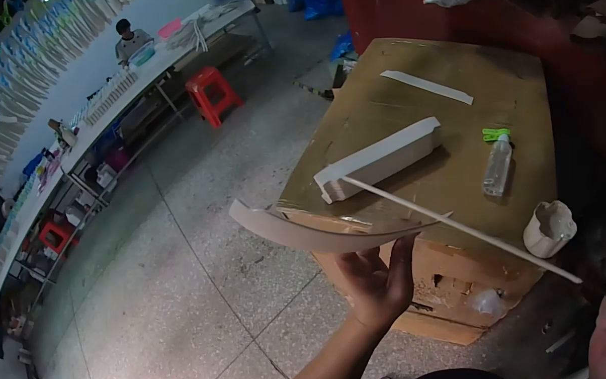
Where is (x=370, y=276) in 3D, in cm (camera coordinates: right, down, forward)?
(6.7, 8.7, 29.3)

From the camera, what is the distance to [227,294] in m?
1.625

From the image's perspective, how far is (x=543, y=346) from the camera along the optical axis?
2.656 ft

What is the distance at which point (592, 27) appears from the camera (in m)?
0.336

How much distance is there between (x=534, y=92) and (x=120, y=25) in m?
3.593

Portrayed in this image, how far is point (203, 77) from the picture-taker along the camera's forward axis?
234.7 cm

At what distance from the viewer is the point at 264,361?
1.335 meters

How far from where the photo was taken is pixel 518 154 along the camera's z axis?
47.2 cm

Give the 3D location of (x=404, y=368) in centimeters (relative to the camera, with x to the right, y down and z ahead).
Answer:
(40.5, 75.8, 109.7)

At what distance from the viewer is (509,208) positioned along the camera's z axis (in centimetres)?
42.8

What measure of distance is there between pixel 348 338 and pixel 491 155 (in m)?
0.397

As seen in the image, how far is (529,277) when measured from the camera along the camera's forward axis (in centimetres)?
39.1

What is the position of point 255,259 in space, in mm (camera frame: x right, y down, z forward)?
(-272, 380, 1690)

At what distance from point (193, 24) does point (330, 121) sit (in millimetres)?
2445

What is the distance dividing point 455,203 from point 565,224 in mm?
191

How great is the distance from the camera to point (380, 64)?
74.9 cm
